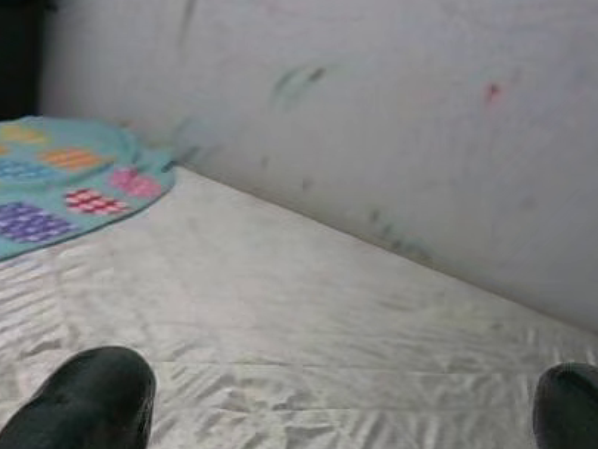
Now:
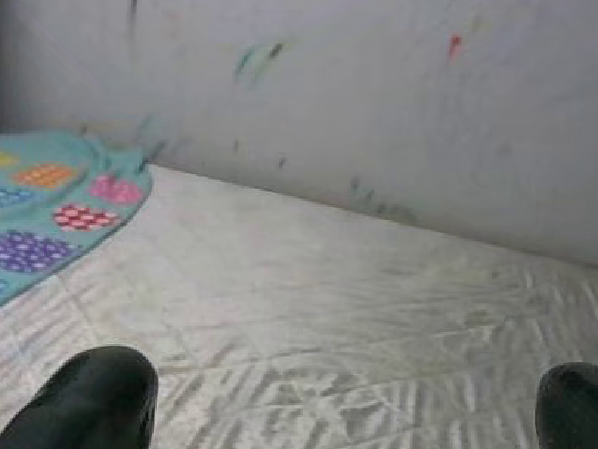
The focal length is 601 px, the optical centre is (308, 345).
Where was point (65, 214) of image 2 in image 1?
[77, 197]
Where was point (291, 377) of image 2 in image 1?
[247, 385]
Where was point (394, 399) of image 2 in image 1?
[348, 426]
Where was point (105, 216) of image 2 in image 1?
[116, 205]
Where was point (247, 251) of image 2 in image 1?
[246, 261]
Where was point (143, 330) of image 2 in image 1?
[114, 313]
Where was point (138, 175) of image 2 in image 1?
[161, 173]
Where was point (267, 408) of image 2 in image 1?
[210, 410]
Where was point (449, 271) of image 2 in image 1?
[449, 314]
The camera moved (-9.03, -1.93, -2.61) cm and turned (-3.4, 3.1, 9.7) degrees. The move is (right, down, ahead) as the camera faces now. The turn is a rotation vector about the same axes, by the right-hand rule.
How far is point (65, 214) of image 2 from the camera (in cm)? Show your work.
In image 1: (77, 197)
Lens distortion: small
With the camera's turn undone = (77, 197) rotated by (3.4, -3.1, -9.7) degrees = (9, 200)
Shift in x = 9 - 65 = -56 px
Pixels from centre = 9 - 308 = -299 px
Depth = (focal length * move right - pixels from centre * move ahead) / shift = (601 * (-9.03) - (-299) * (-2.61)) / (-56) = (-5427.03 - 780.39) / (-56) = -6207.42 / (-56) = 110.8 cm
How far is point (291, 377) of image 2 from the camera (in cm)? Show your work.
In image 1: (247, 385)
Lens distortion: small
With the camera's turn undone = (247, 385) rotated by (3.4, -3.1, -9.7) degrees = (219, 362)
Shift in x = 219 - 291 = -72 px
Pixels from centre = 219 - 308 = -89 px
Depth = (focal length * move right - pixels from centre * move ahead) / shift = (601 * (-9.03) - (-89) * (-2.61)) / (-72) = (-5427.03 - 232.29) / (-72) = -5659.32 / (-72) = 78.6 cm
